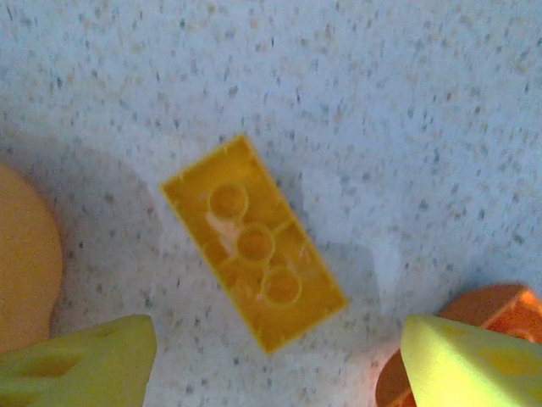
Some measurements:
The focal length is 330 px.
Prompt: If you covered the half of the photo that does show the red-orange brick located at column 512, row 308, which half would stay visible, left or right?
(1) left (2) right
Response: 1

Prompt: Of the gripper's right or left sides in the wrist camera view, which one has the red-orange brick located at column 512, row 308?
(1) left (2) right
Response: 2

